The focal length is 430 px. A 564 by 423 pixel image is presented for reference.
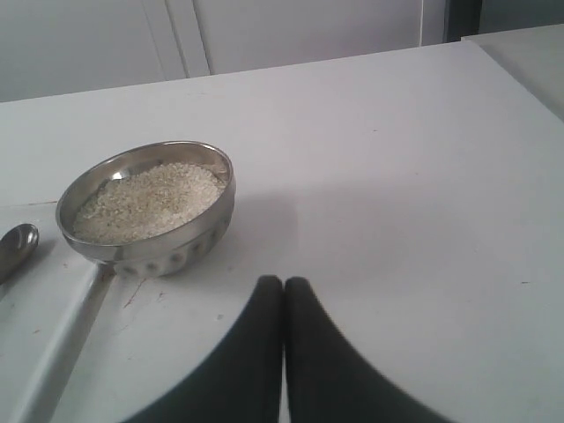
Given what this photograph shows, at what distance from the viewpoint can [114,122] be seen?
25.38 inches

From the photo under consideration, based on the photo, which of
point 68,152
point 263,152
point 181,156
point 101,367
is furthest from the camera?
point 68,152

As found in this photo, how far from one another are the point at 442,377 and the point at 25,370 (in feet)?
0.93

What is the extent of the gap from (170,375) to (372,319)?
14.2cm

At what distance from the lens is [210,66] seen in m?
0.96

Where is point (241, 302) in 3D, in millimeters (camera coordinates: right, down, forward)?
(-31, 84, 334)

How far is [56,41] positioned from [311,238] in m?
0.81

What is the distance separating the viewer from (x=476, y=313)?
0.30 meters

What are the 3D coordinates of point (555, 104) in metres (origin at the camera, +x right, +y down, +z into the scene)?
(0.312, -0.100, 0.498)

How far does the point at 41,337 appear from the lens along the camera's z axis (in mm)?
333

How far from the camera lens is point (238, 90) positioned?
2.208 ft

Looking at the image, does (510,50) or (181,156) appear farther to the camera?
(510,50)

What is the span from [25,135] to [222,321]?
20.14 inches

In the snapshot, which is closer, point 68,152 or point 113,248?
point 113,248

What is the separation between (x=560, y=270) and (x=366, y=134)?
0.821ft

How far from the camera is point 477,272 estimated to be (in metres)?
0.32

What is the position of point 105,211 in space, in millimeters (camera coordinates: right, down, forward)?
(-148, 16, 368)

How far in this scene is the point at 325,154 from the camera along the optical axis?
48.5 centimetres

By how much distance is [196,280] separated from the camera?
1.177 ft

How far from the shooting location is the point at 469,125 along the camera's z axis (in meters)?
0.49

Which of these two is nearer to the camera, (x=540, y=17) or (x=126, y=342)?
(x=126, y=342)

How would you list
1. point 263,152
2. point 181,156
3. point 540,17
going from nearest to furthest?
1. point 181,156
2. point 263,152
3. point 540,17

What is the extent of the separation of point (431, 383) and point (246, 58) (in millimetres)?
819
